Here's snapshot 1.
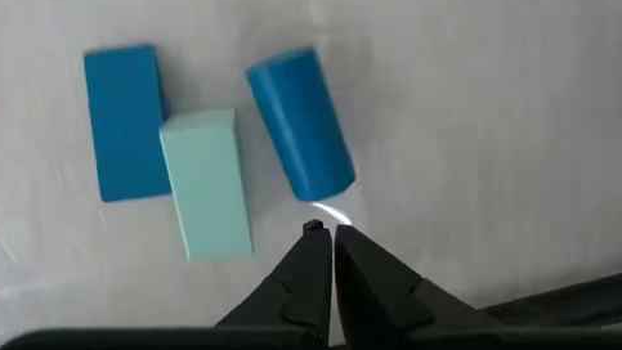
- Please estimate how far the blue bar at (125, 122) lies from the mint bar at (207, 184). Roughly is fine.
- Around 4 cm.
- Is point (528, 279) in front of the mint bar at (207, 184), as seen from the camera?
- No.
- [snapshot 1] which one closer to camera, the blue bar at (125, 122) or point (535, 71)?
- The blue bar at (125, 122).
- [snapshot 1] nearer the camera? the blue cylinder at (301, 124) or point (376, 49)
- The blue cylinder at (301, 124).
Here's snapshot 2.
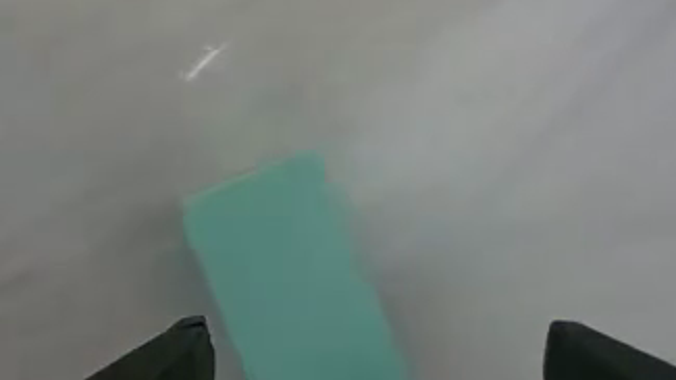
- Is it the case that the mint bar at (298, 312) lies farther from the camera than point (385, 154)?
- No.
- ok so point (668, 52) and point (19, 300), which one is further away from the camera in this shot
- Point (668, 52).
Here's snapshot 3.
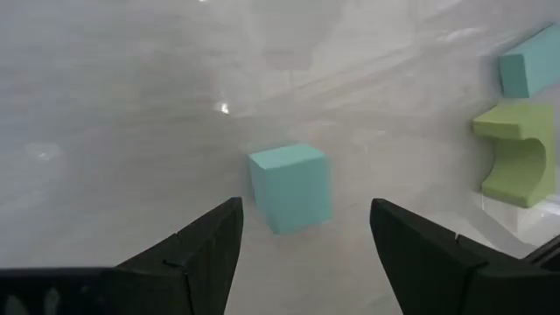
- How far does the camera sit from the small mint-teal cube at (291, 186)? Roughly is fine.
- Around 12 cm.
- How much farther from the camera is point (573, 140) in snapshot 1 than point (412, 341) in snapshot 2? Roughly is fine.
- 8 cm.
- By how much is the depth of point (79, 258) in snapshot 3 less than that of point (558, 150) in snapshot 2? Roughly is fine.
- 4 cm.
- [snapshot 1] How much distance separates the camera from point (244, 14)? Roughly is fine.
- Around 18 cm.
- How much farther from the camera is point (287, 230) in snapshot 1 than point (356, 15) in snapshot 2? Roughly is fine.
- 7 cm.
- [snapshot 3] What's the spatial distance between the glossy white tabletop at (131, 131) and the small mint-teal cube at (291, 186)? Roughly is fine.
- Around 7 cm.
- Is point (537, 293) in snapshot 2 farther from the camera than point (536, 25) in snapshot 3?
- No.
